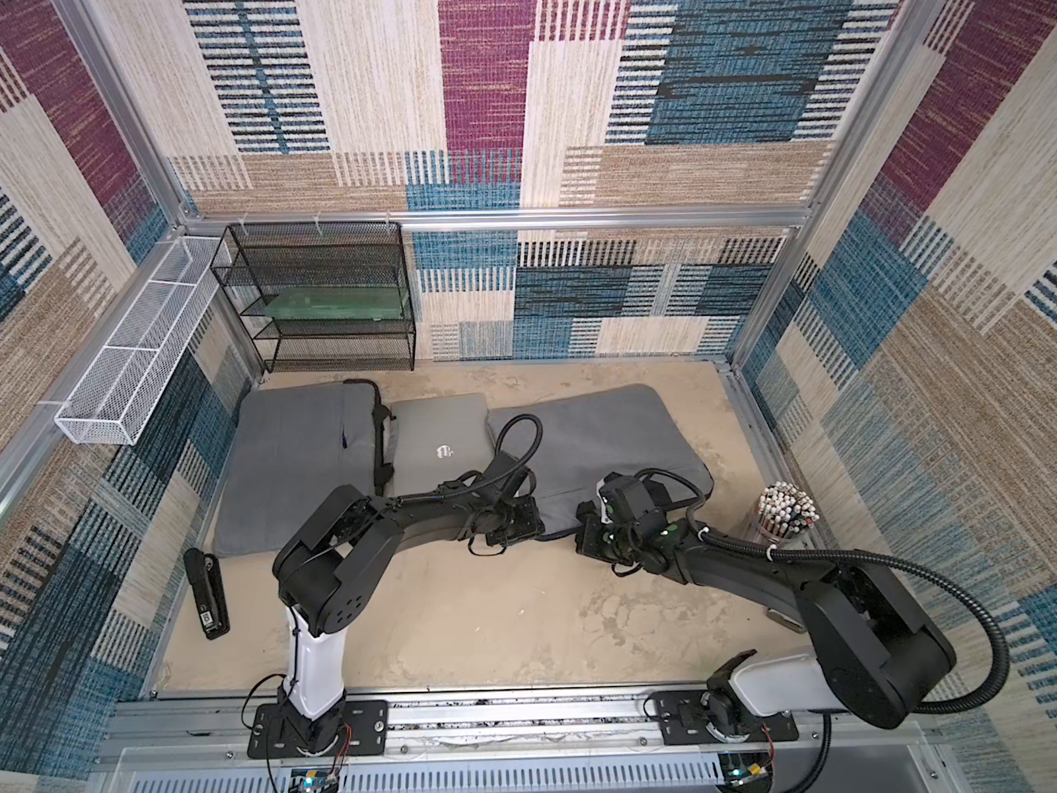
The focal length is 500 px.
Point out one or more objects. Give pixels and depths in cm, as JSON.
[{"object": "grey zippered laptop sleeve", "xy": [343, 430], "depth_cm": 107.5}, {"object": "green board on shelf", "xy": [335, 304], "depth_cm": 95.5}, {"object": "black wire mesh shelf", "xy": [335, 304], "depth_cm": 95.5}]
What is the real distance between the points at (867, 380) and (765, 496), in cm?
29.3
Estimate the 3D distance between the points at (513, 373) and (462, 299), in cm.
21.8
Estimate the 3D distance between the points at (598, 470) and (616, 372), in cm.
31.0
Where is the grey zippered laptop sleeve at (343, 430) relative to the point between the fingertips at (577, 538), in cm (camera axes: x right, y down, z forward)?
-47.2, -19.3, 15.6
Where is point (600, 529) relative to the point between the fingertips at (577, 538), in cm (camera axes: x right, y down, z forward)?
1.8, -3.9, -9.5
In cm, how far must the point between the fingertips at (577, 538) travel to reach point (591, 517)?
11.0
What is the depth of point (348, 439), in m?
1.062
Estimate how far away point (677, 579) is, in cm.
65.2
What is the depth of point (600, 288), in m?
1.123
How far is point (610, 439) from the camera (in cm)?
106.3
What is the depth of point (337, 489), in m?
0.544
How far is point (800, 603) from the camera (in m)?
0.460
